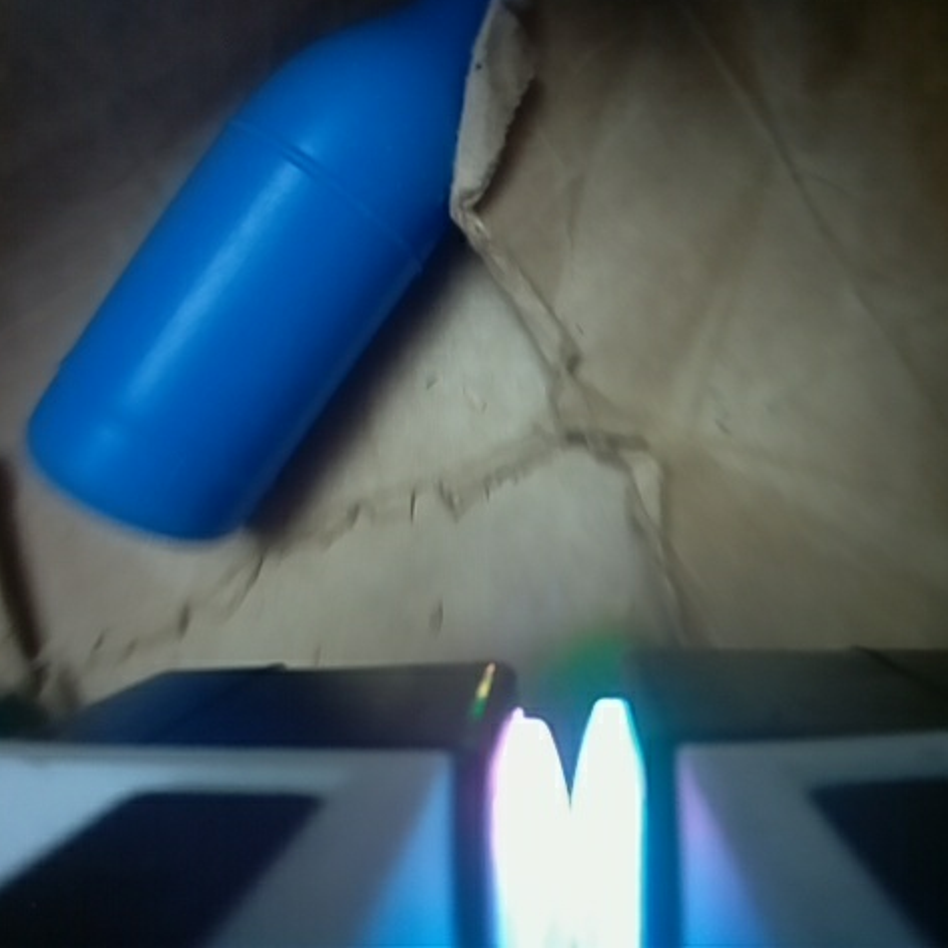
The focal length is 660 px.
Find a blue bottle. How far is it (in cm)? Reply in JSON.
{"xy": [261, 285], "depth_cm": 8.7}
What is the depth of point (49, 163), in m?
0.106
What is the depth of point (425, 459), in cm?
11.3
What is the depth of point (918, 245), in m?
0.104
